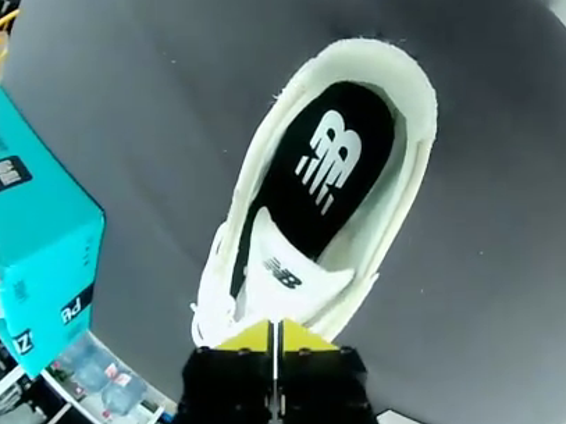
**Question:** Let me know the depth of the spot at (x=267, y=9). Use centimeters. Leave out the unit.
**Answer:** 17.9

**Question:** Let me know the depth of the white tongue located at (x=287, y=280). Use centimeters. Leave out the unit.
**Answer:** 13.4

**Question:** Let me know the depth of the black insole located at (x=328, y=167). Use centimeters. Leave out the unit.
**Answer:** 16.6

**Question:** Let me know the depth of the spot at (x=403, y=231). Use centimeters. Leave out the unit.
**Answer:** 21.0

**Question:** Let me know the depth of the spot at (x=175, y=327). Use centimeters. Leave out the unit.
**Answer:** 32.1

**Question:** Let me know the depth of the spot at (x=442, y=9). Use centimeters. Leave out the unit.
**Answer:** 14.6

